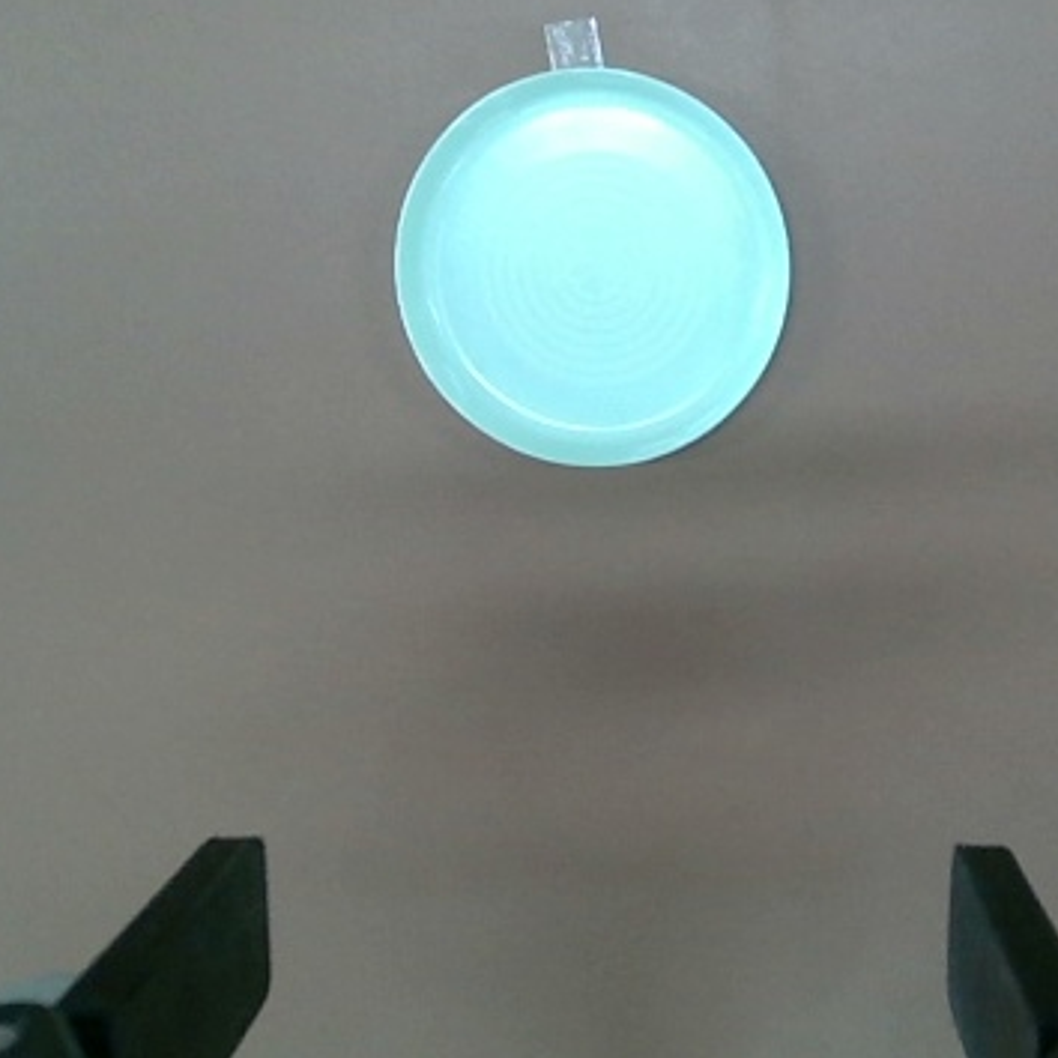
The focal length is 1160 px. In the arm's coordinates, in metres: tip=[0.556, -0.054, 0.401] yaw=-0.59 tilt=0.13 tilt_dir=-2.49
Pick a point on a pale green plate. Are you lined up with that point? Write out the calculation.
Pale green plate: at (593, 273)
Where the gripper would land: (698, 381)
Error right in the picture ≈ -0.049 m
Error up in the picture ≈ 0.053 m
Picture right, in the arm's axes = (cos(yaw), sin(yaw)) = (cos(-0.59), sin(-0.59)) = (0.831, -0.556)
Picture up, in the arm's axes = (-sin(yaw), cos(yaw)) = (0.556, 0.831)
Move = error right * picture right + error up * picture up = -0.049 * (0.831, -0.556) + 0.053 * (0.556, 0.831) = (-0.011, 0.071) m
Goal = tip + move = (0.556, -0.054) + (-0.011, 0.071) = (0.545, 0.017) m
Length of the move = sqrt((-0.011)^2 + 0.071^2) = 0.072 m
Lined up (within 0.02 m)? 0.072 >= 0.02, so no
